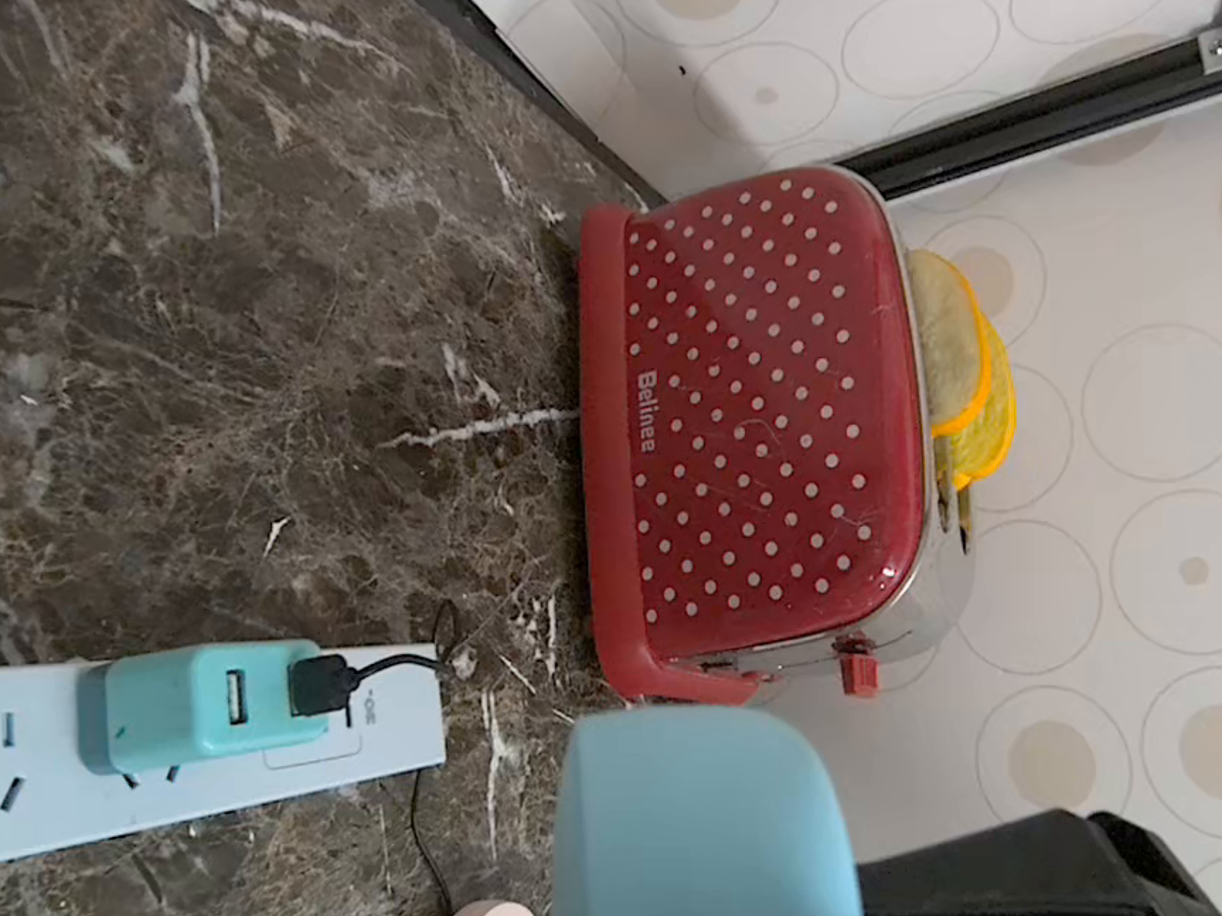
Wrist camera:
Question: What depth would a depth sensor at the camera report for the teal charger at [200, 701]?
Answer: 0.226 m

Question: Teleop here, how wide is the teal charger at [200, 701] so I can set the jaws?
Answer: 0.025 m

